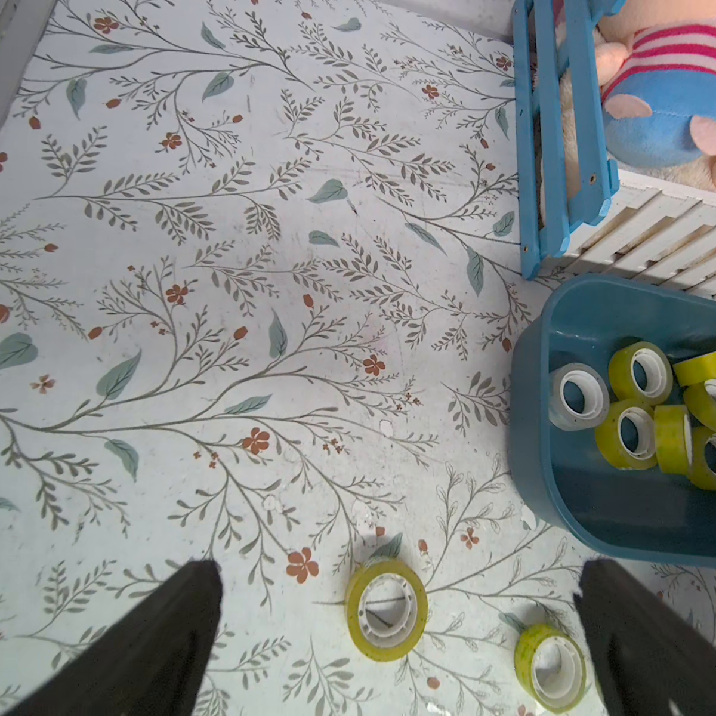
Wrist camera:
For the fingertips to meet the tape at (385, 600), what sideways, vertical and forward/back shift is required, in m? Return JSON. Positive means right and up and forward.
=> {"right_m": -0.016, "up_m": -0.150, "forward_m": 0.094}
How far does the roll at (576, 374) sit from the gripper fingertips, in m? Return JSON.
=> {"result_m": 0.250}
